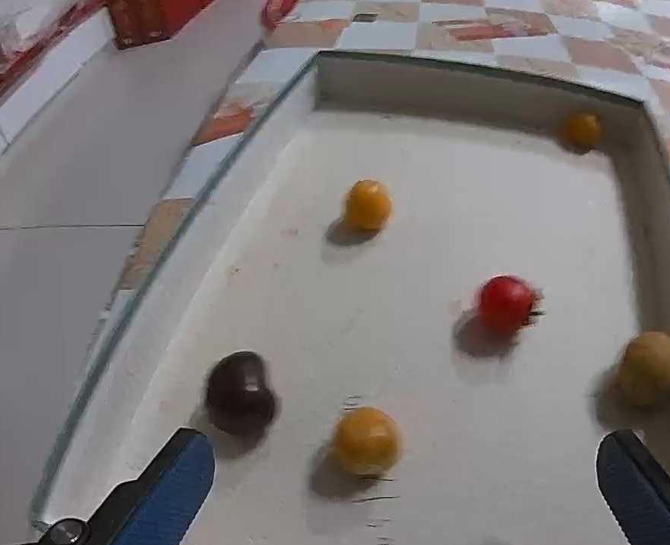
Of pixel x=429, y=144 and pixel x=159, y=383, the one nearer the lens is pixel x=159, y=383.
Measured from the camera, pixel x=32, y=263 is one hundred nine centimetres away.
Between pixel x=26, y=288 and pixel x=266, y=459, the one more in the foreground is pixel x=266, y=459.
The distance of pixel x=26, y=288 from pixel x=54, y=187 is about forty centimetres.
When pixel x=54, y=187 and pixel x=643, y=369 are compared by camera distance, the farther is pixel x=54, y=187.
The real-world distance between pixel x=266, y=459 and pixel x=429, y=144 is approximately nineteen centimetres.
